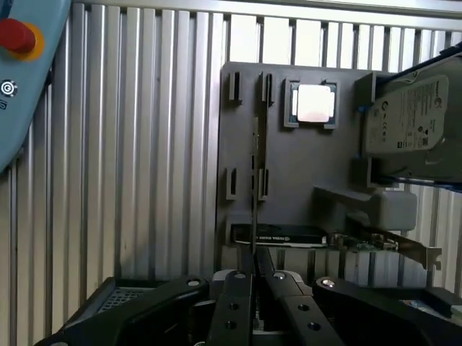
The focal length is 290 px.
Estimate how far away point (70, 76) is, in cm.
32.6
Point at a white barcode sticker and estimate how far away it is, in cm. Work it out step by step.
Position in the image: (405, 120)
Edges: (404, 86), (409, 151)
Apparent span = √((409 - 404)² + (151 - 86)²) = 65 px
True span ≈ 6.3 cm
Distance = focal length × true span / apparent span = 290 × 6.3 / 65 = 28.1 cm
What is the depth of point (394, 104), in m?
0.28
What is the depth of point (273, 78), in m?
0.31
